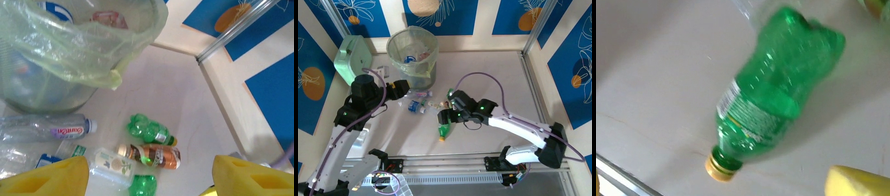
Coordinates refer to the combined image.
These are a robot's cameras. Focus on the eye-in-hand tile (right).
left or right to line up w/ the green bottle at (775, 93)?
Right.

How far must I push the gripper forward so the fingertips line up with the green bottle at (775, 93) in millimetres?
Around 95 mm.

